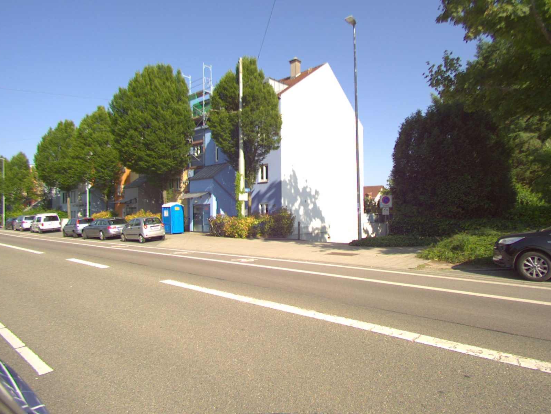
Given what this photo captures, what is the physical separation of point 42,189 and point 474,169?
5227 cm

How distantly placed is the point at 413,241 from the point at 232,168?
1495cm

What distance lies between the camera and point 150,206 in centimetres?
3296

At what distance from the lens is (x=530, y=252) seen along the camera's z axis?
26.0ft

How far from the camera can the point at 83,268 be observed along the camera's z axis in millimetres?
9562

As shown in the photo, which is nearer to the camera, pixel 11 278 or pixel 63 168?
pixel 11 278

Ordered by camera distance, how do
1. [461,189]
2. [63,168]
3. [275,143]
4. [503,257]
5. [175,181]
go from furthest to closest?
[63,168] → [175,181] → [275,143] → [461,189] → [503,257]

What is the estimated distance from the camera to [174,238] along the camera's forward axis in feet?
73.7

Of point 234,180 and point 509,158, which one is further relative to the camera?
point 234,180

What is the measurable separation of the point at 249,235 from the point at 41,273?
12.9 metres

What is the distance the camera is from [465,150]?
45.0 feet

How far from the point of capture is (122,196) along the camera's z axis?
4012 centimetres

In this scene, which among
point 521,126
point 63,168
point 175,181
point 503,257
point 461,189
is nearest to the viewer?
point 503,257

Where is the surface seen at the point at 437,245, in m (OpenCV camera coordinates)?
(5.56, 1.29, 11.69)

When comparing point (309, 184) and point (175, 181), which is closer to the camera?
point (309, 184)

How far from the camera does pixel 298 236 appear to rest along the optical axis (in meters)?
24.7

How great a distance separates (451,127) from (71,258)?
15963 millimetres

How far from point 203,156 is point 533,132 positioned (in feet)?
86.4

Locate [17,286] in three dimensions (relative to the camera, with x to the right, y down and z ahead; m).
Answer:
(-5.42, 1.62, 7.35)

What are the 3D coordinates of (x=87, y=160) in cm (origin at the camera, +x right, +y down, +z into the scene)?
(-1838, -437, 3393)

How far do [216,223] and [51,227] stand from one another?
21991 mm

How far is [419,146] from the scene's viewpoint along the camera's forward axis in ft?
50.2

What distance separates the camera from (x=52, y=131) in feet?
140
